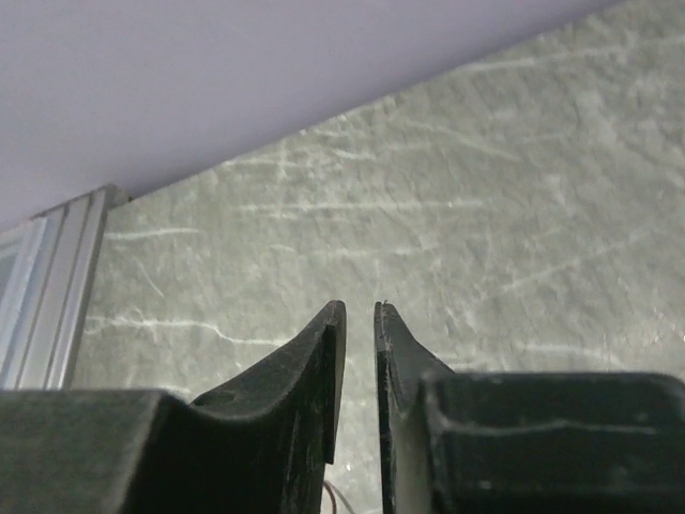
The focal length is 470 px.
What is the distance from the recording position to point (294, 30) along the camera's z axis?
13.47 inches

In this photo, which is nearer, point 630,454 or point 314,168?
point 630,454

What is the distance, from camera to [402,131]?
1.124 ft

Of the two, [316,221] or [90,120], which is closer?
[316,221]

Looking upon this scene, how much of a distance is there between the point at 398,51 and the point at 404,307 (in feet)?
0.697

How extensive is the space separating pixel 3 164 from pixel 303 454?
45.9 cm

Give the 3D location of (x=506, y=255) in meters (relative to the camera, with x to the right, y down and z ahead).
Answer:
(0.094, -0.001, 0.260)

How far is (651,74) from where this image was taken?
28.1 cm

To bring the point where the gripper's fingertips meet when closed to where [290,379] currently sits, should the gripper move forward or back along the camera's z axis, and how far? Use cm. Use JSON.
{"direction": "back", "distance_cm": 6.6}

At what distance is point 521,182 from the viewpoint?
0.919 ft

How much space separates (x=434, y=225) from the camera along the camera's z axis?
29.0 centimetres

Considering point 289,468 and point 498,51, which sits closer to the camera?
point 289,468

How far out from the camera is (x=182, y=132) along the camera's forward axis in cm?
40.7

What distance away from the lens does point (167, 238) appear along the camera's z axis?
0.386 metres

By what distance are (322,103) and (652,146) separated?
9.68 inches

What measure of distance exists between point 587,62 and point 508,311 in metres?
0.192

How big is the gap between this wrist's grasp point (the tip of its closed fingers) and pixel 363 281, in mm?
142

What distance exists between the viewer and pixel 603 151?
268mm

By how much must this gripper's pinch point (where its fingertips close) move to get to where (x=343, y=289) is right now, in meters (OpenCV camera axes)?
(-0.005, 0.003, 0.145)

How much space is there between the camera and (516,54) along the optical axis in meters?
0.336

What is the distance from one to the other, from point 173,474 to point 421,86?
36.4 cm

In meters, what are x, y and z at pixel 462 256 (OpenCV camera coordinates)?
(0.072, 0.000, 0.271)

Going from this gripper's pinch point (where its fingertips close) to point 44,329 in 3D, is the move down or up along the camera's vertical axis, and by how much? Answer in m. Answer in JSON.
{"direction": "down", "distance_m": 0.039}

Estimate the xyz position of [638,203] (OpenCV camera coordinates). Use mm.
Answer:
(164, -29, 243)

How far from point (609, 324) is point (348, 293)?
0.481 feet

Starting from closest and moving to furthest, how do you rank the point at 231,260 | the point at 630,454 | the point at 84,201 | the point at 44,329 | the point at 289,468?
the point at 630,454
the point at 289,468
the point at 231,260
the point at 44,329
the point at 84,201

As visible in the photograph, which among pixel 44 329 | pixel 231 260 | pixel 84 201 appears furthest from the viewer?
pixel 84 201
